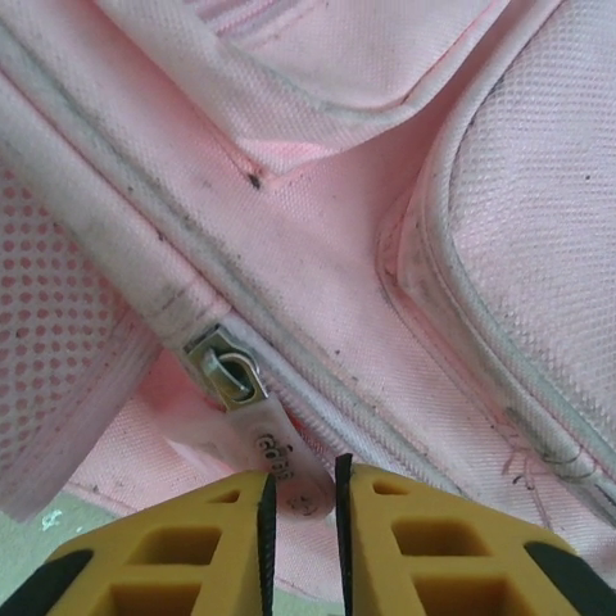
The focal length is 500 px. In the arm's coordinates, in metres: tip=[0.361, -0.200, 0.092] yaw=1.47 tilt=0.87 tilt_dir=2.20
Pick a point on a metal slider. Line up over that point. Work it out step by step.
Metal slider: pixel (223, 366)
Where the gripper would land: (301, 487)
Gap right in the picture ≈ -0.016 m
Gap up in the picture ≈ 0.023 m
Picture right, in the arm's axes = (cos(yaw), sin(yaw)) = (cos(1.47), sin(1.47)) = (0.101, 0.995)
Picture up, in the arm's axes = (-sin(yaw), cos(yaw)) = (-0.995, 0.101)
Move = gap right × picture right + gap up × picture up = -0.016 × (0.101, 0.995) + 0.023 × (-0.995, 0.101) = (-0.025, -0.014) m
New position = tip + move = (0.361, -0.200) + (-0.025, -0.014) = (0.336, -0.214) m
Length of the move = √((-0.025)² + (-0.014)²) = 0.029 m
Lined up to begin with (within 0.02 m)? 0.029 ≥ 0.02, so no
